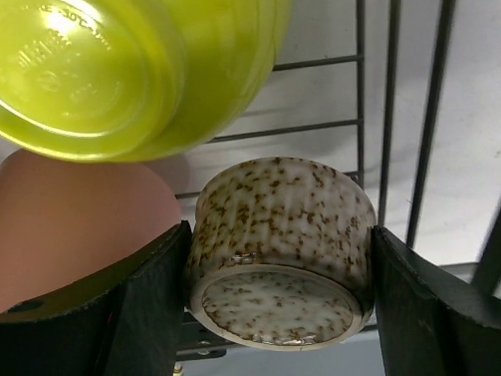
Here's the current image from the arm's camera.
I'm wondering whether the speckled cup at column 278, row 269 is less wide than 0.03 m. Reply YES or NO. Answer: NO
